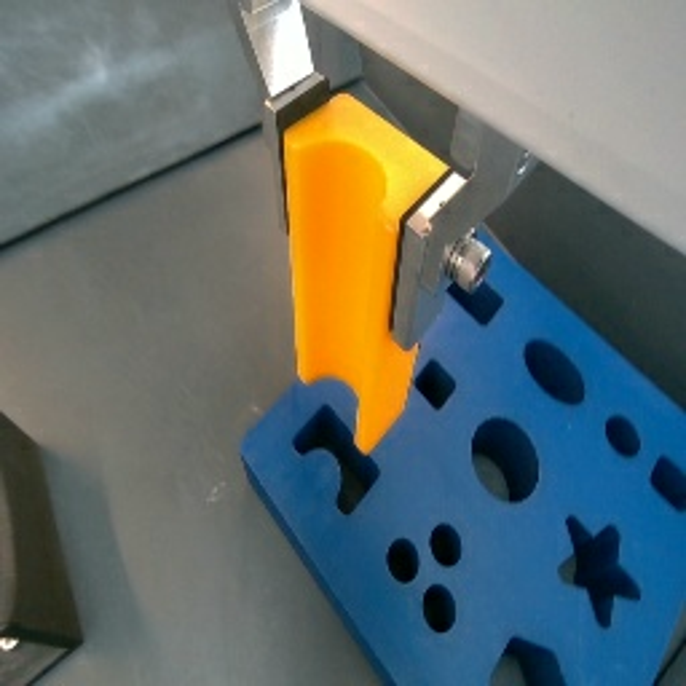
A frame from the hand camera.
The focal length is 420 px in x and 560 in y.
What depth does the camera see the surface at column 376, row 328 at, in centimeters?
About 13.8 cm
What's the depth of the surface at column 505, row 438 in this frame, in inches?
About 11.3 in
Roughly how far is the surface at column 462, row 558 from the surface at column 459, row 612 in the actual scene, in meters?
About 0.022 m
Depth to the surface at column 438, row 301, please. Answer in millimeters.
About 130 mm
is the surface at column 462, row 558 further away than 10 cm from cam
Yep
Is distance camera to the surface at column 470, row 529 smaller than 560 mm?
Yep
